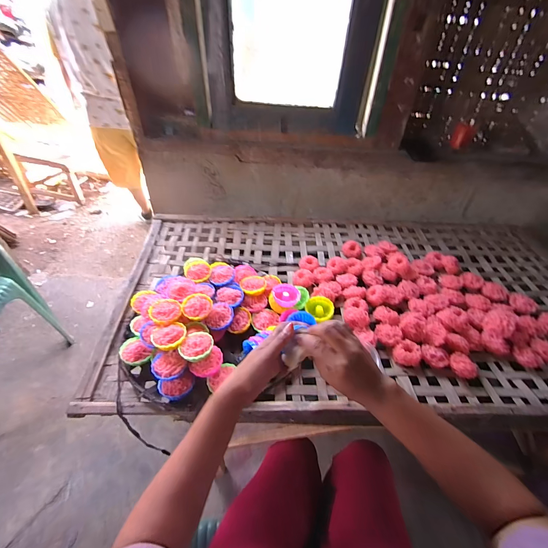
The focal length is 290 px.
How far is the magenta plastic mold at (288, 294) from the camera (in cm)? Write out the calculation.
Opposite edges: (271, 294), (301, 294)
Actual size ≈ 6.6 cm
Size in pixels = 301 - 271 = 30 px
Distance = focal length * actual size / size in pixels = 290 * 6.6 / 30 = 63.8 cm
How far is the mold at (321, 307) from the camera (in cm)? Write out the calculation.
Opposite edges: (304, 309), (334, 309)
Actual size ≈ 6.7 cm
Size in pixels = 334 - 304 = 30 px
Distance = focal length * actual size / size in pixels = 290 * 6.7 / 30 = 64.8 cm
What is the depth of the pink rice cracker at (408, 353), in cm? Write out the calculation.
Opposite edges: (391, 353), (421, 353)
Actual size ≈ 6.1 cm
Size in pixels = 421 - 391 = 30 px
Distance = focal length * actual size / size in pixels = 290 * 6.1 / 30 = 59.0 cm
